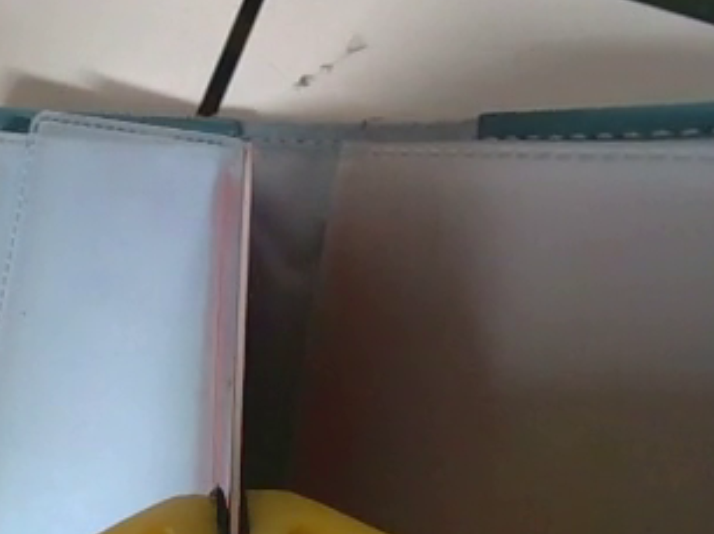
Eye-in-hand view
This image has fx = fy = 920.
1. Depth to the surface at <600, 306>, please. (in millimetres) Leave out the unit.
97
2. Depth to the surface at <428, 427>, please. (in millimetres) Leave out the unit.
106
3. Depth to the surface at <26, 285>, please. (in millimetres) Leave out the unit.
139
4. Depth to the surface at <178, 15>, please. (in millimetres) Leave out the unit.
144
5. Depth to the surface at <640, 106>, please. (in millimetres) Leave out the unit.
107
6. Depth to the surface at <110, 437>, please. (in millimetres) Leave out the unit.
131
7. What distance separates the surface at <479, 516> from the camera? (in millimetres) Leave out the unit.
103
